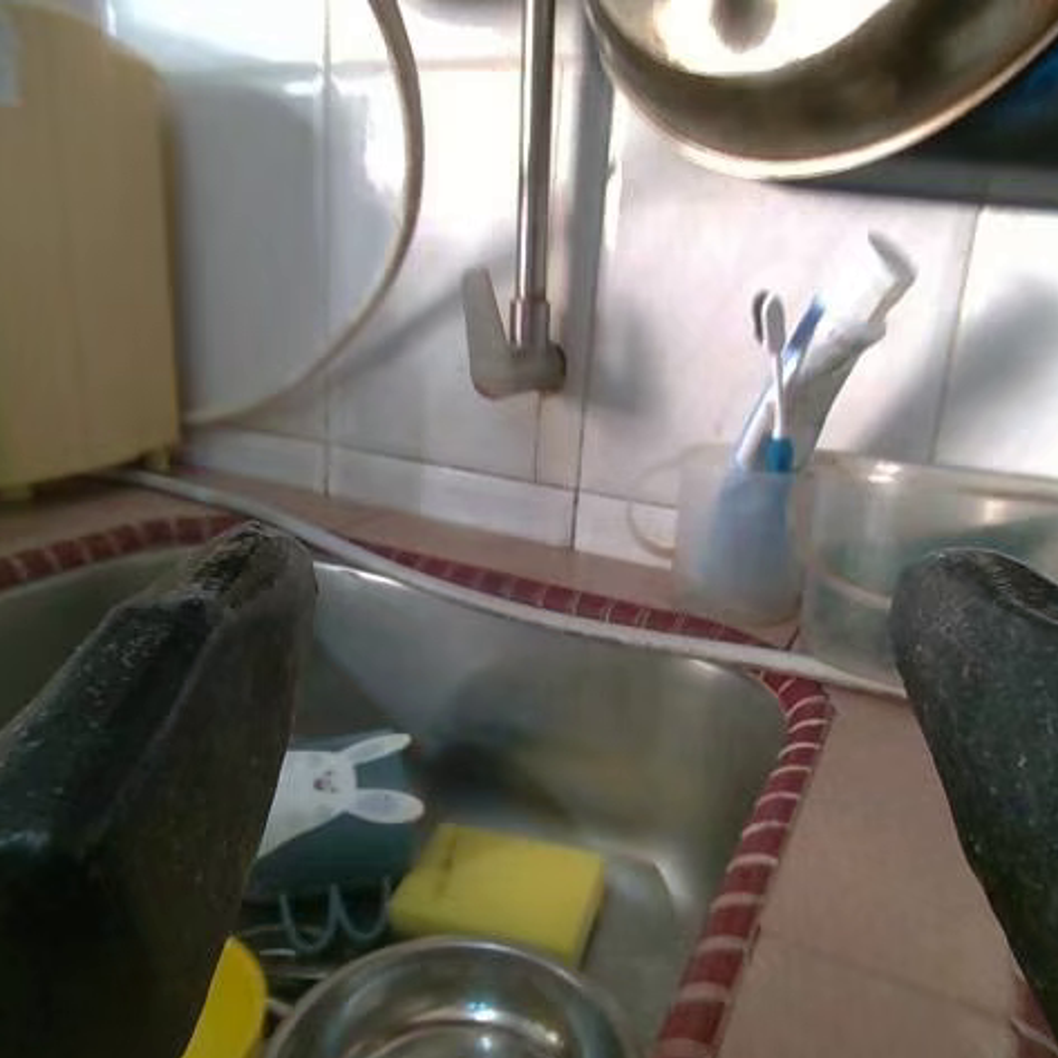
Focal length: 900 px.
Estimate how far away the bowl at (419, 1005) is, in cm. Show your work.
Real size ≈ 13.4 cm
Opposite edges: (300, 1005), (611, 1005)
Size in the image = 611 - 300 = 311 px
Depth = focal length · real size / size in the image = 900 · 13.4 / 311 = 38.8 cm
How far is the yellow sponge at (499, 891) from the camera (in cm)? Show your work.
Real size ≈ 9.9 cm
Opposite edges: (408, 875), (598, 910)
Size in the image = √((598 - 408)² + (910 - 875)²) = 193 px
Depth = focal length · real size / size in the image = 900 · 9.9 / 193 = 46.2 cm
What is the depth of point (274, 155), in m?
0.598
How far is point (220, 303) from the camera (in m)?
0.642
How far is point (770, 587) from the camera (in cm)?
44.6
